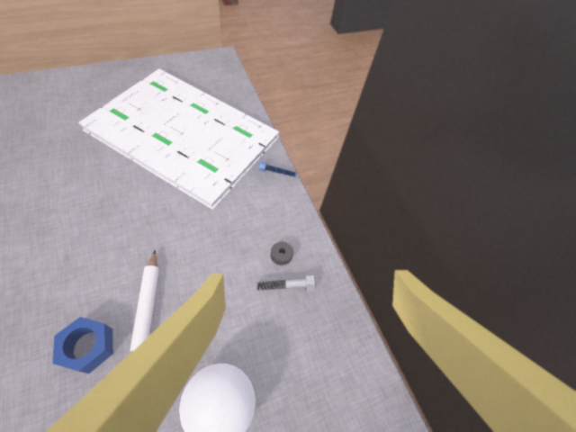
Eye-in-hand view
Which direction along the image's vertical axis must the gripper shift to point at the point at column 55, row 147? To aim directly at the point at column 55, row 147, the end effector must shift, in its own camera frame, up.
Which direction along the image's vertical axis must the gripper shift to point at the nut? To aim directly at the nut, the end effector must shift, in its own camera frame, down.
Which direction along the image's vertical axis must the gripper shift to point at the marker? To aim directly at the marker, the end effector must shift, in its own camera frame, down.
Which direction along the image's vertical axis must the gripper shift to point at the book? To aim directly at the book, the end effector must shift, in its own camera frame, up.
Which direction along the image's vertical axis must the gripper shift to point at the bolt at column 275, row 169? To aim directly at the bolt at column 275, row 169, the end effector must shift, in its own camera frame, up.
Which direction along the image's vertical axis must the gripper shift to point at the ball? To aim directly at the ball, the end effector must shift, in its own camera frame, down.
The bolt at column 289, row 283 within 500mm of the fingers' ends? yes
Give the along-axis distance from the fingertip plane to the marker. Only counting the approach direction, the marker is forward of the fingertip plane by 153mm.
